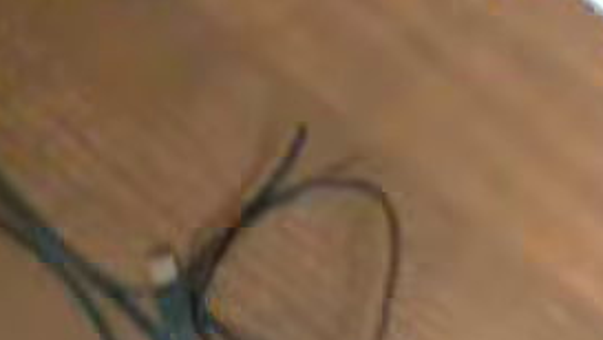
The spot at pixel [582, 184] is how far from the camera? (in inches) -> 14.9
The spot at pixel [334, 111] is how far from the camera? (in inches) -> 14.8
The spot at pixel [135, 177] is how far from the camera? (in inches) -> 14.1
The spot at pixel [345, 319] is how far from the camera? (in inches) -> 13.8
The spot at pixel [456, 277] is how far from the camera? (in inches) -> 14.2
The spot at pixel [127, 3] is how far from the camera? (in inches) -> 14.9
